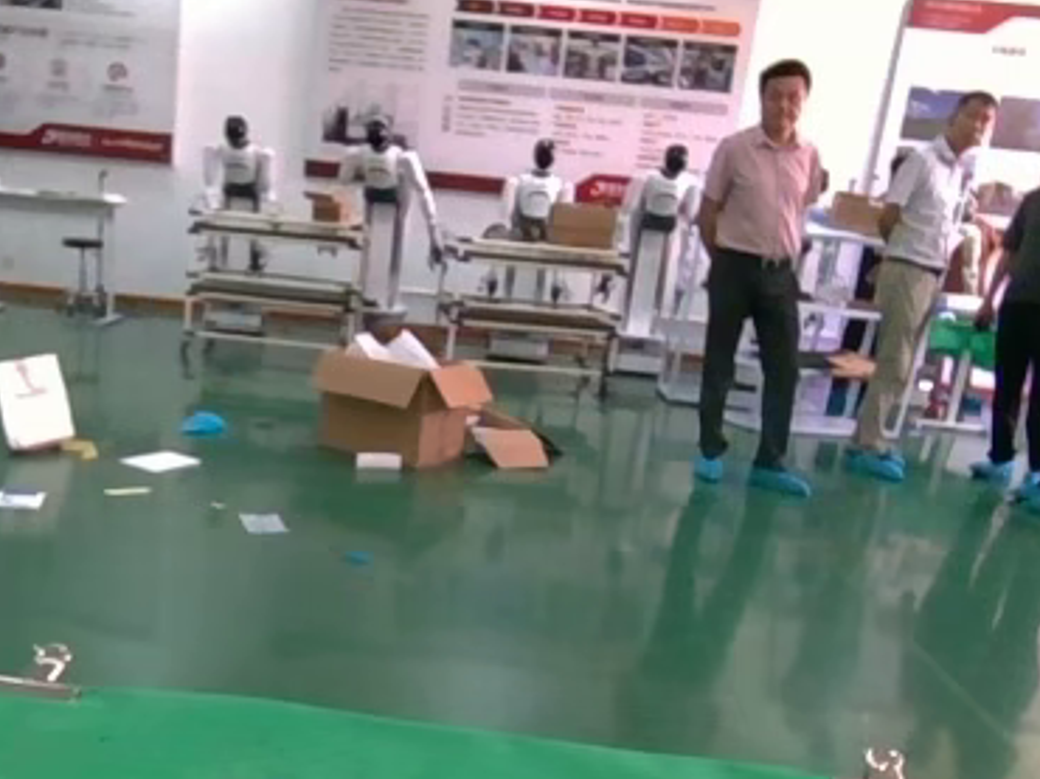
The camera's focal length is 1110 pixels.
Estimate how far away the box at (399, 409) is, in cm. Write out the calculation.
Actual size ≈ 59.3 cm
Opposite edges: (321, 401), (469, 418)
Size in the image = √((469 - 321)² + (418 - 401)²) = 149 px
Depth = focal length · actual size / size in the image = 1110 · 59.3 / 149 = 441.8 cm
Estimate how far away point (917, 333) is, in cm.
432.5
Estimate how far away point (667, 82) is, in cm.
575.5
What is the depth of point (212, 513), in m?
3.696
